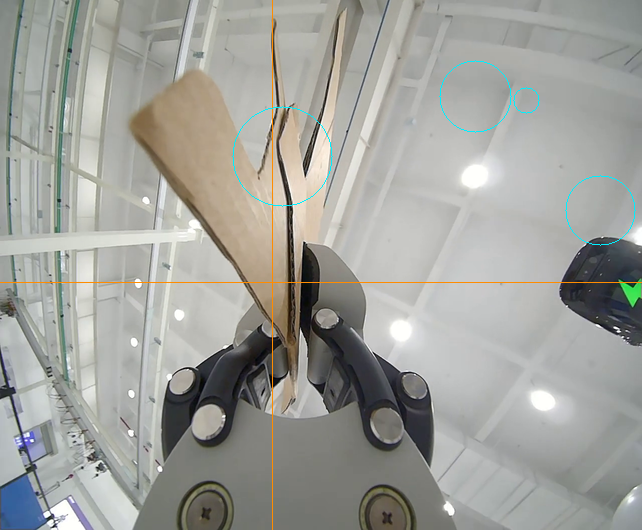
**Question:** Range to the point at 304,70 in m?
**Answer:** 3.30

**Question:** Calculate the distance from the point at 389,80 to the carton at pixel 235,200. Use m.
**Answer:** 3.54

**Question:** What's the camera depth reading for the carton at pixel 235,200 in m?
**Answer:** 0.06

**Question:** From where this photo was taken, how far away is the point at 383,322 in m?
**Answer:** 3.48

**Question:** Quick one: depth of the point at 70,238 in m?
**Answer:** 2.58

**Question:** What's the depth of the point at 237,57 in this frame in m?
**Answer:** 3.80

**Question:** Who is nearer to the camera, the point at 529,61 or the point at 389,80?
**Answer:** point at 529,61

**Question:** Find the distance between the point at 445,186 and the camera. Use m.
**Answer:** 2.78

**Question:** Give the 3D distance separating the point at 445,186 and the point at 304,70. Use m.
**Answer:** 2.52

